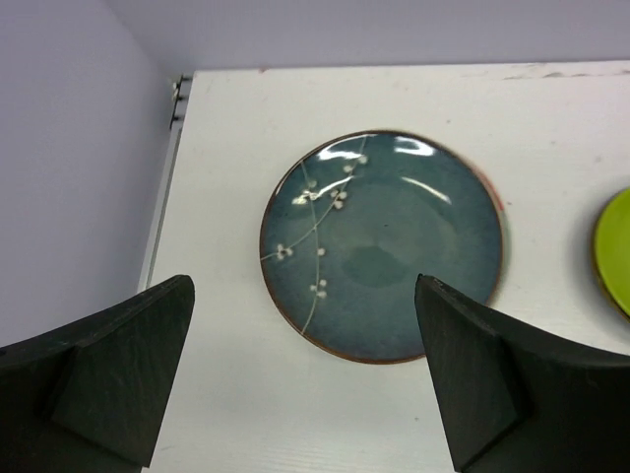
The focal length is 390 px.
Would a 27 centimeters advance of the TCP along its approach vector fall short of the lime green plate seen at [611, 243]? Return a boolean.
False
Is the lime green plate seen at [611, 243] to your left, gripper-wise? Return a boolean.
False
